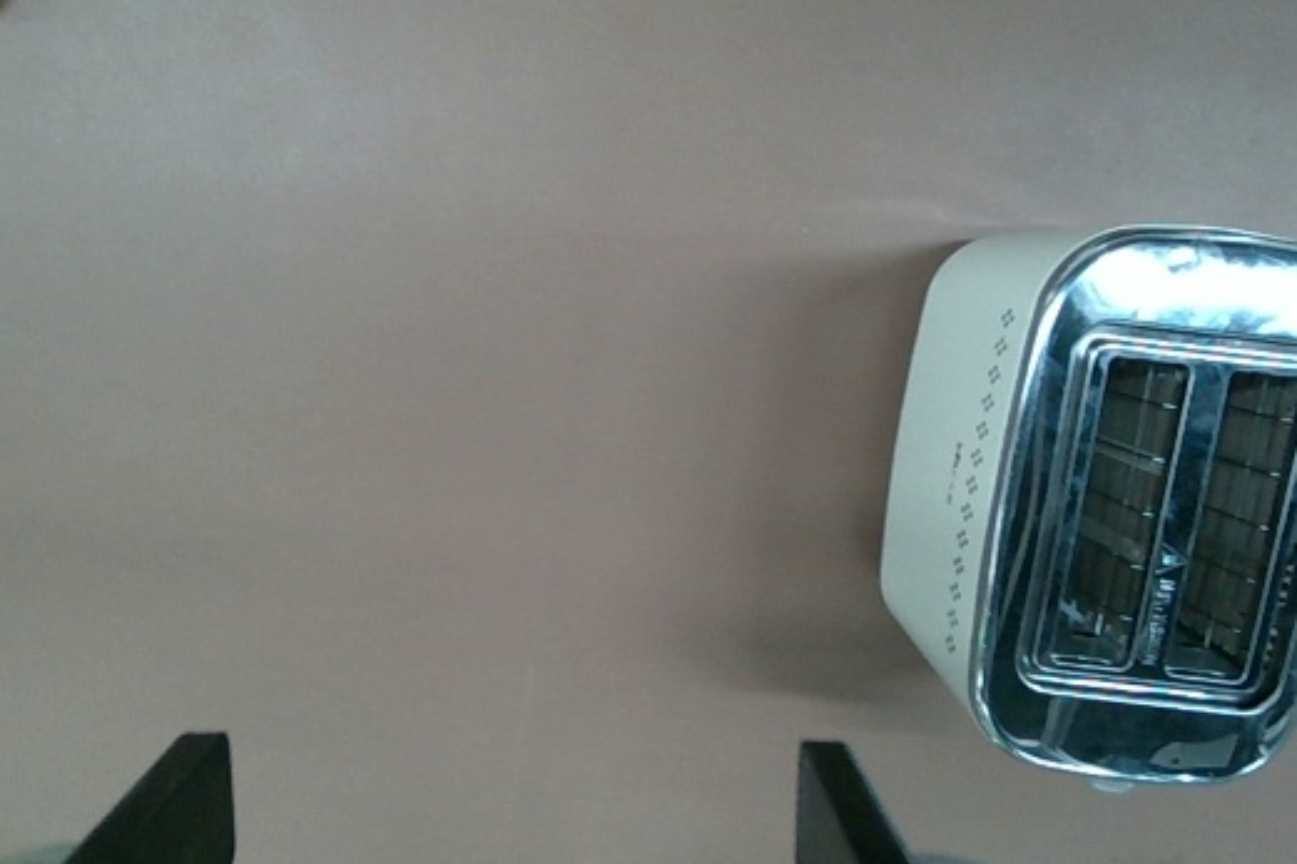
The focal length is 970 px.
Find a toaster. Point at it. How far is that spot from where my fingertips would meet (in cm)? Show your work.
Where the fingertips would meet: pixel (522, 760), depth ≈ 16.4 cm
Toaster: pixel (1136, 432), depth ≈ 43.7 cm
Forward = object depth − fingertip depth = 43.7 − 16.4 = 27.3 cm
Right of the fingertips ≈ 26.2 cm
Down from the fingertips ≈ -5.0 cm
Distance = √(forward² + right² + down²) = √(27.3² + 26.2² + (-5.0)²) = 38.2 cm
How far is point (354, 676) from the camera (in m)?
0.631
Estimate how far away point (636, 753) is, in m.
0.633
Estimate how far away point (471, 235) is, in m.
0.585
